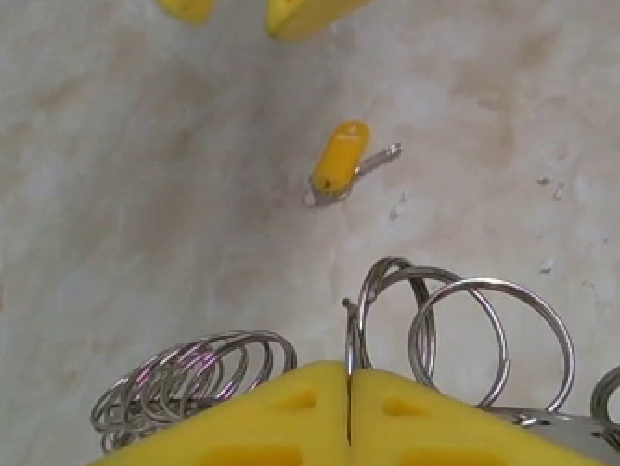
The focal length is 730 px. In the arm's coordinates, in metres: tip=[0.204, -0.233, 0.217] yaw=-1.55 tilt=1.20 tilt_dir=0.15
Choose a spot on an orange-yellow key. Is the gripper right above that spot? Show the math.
Orange-yellow key: at (342, 158)
Where the gripper would land: below the image
Offset right in the image ~ -0.070 m
Offset up in the image ~ 0.214 m
Image right, in the arm's axes = (cos(yaw), sin(yaw)) = (cos(-1.55), sin(-1.55)) = (0.021, -1.000)
Image up, in the arm's axes = (-sin(yaw), cos(yaw)) = (1.000, 0.021)
Move = offset right * image right + offset up * image up = -0.070 * (0.021, -1.000) + 0.214 * (1.000, 0.021) = (0.213, 0.074) m
New position = tip + move = (0.204, -0.233) + (0.213, 0.074) = (0.417, -0.159) m
Length of the move = sqrt(0.213**2 + 0.074**2) = 0.225 m
Lined up (within 0.02 m)? 0.225 >= 0.02, so no
